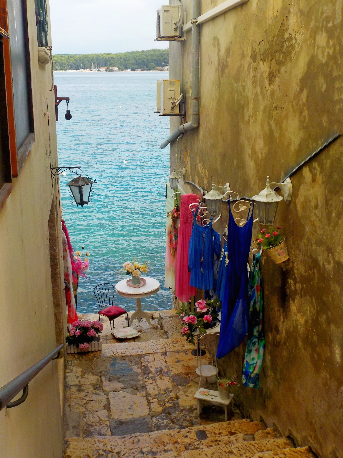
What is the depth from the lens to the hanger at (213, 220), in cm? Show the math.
Edges: (202, 223), (221, 214)
Physical size across the line of sight ~ 25.4 cm
Size in the image = sqrt((221 - 202)**2 + (223 - 214)**2) = 21 px
Focal length ~ 500 px
Depth = focal length * physical size / size in the image = 500 * 25.4 / 21 = 604.8 cm
